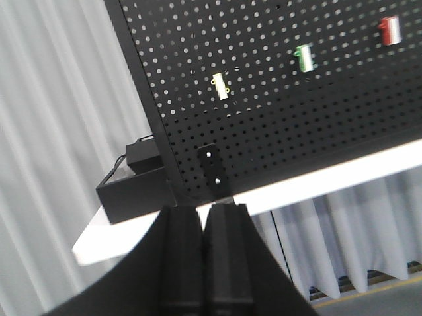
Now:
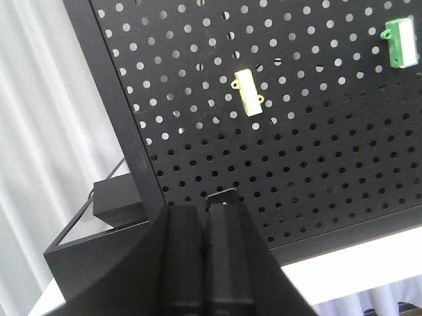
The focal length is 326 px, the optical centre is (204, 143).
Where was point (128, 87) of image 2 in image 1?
[152, 83]
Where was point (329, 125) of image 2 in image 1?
[267, 105]
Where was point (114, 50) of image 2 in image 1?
[144, 62]
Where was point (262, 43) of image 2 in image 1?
[227, 58]
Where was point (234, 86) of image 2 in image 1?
[212, 82]
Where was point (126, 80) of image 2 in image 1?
[151, 79]
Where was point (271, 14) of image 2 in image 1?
[232, 43]
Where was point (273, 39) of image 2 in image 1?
[234, 56]
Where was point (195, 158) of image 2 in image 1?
[190, 125]
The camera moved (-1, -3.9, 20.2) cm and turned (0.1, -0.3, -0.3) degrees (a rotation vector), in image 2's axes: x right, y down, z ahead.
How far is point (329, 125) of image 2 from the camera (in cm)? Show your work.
Match in image 1: (267, 105)
Lens distortion: small
Corrected for the turn = (267, 105) rotated by (-0.1, 0.3, 0.3) degrees = (269, 106)
Disparity in x = 269 - 329 = -60 px
Pixels from centre = 269 - 204 = 65 px
Depth = (focal length * move right - pixels from centre * move ahead) / disparity = (326 * (-1) - 65 * 20.2) / (-60) = (-326 - 1313) / (-60) = -1639 / (-60) = 27.3 cm
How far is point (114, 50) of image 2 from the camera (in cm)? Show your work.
Match in image 1: (144, 62)
Lens distortion: small
Corrected for the turn = (144, 62) rotated by (-0.1, 0.3, 0.3) degrees = (146, 62)
Disparity in x = 146 - 114 = 32 px
Pixels from centre = 146 - 204 = -58 px
Depth = (focal length * move right - pixels from centre * move ahead) / disparity = (326 * (-1) - (-58) * 20.2) / 32 = (-326 - (-1171.6)) / 32 = 845.6 / 32 = 26.4 cm
